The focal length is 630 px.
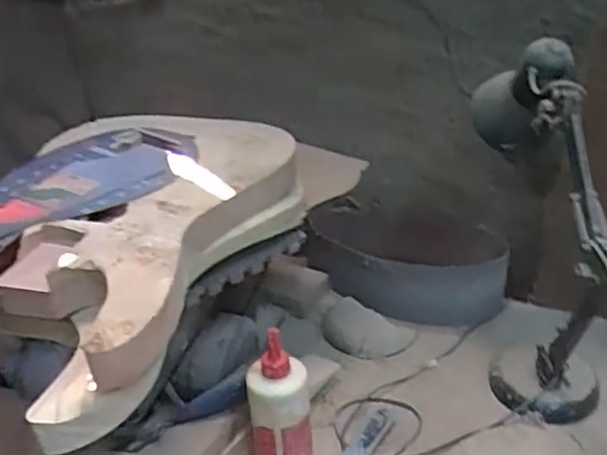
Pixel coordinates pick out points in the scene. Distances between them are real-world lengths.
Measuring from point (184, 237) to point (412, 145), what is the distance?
1.701ft

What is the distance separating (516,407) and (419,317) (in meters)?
0.24

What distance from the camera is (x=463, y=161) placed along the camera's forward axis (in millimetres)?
1055

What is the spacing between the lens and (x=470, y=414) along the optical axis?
2.712 ft

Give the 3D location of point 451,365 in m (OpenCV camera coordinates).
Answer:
(0.218, 0.204, 0.915)

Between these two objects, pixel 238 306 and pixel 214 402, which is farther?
pixel 238 306

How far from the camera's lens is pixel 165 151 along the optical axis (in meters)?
0.70

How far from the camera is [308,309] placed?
3.480 feet

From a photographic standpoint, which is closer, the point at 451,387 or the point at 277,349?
the point at 277,349

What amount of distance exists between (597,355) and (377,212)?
45.2 cm

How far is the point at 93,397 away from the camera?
0.47 meters

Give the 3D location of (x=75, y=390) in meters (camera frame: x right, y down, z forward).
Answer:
(-0.167, 0.120, 0.466)

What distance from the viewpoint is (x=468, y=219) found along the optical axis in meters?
1.16

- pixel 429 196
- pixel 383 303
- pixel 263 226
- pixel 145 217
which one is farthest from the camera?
pixel 429 196

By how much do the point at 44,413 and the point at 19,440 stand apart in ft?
2.81

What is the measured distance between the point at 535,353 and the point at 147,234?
571 mm

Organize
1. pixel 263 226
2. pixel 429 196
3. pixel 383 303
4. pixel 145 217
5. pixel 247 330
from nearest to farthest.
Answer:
pixel 145 217
pixel 263 226
pixel 247 330
pixel 383 303
pixel 429 196

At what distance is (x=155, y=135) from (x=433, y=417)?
50.6cm

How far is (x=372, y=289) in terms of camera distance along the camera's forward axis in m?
1.00

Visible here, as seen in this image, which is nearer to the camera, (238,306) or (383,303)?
(238,306)

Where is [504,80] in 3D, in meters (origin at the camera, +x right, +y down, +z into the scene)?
(0.264, -0.193, 0.820)

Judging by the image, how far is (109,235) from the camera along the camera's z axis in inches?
22.42

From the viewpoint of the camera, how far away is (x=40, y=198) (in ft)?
2.04
